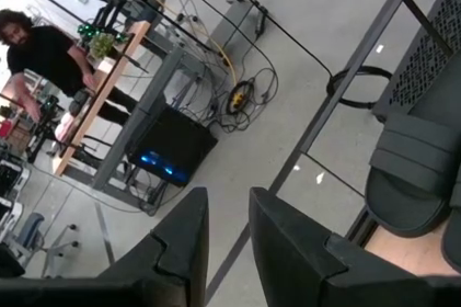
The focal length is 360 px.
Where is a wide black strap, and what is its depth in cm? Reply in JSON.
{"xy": [416, 155], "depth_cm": 36.1}
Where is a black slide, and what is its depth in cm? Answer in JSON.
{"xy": [458, 111], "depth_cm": 37.2}
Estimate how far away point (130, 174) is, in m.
2.993
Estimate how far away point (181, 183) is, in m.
2.683
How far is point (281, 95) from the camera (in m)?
2.287
